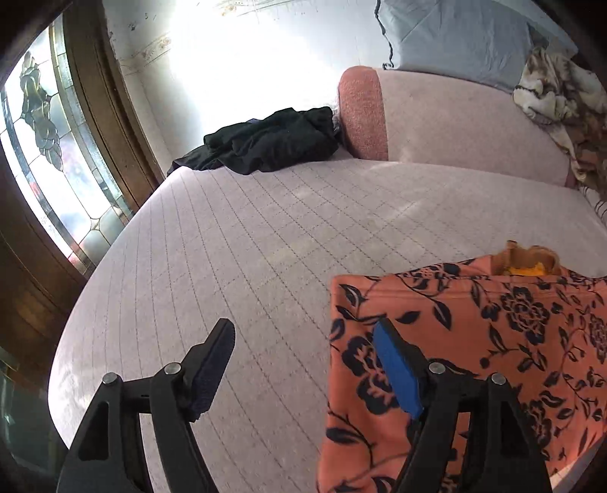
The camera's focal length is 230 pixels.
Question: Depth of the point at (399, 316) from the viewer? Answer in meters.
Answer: 0.191

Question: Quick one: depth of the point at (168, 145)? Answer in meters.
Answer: 0.863

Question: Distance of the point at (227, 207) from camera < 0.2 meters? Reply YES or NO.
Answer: NO

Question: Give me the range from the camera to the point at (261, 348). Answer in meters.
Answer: 0.212

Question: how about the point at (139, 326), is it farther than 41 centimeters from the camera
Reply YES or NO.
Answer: NO

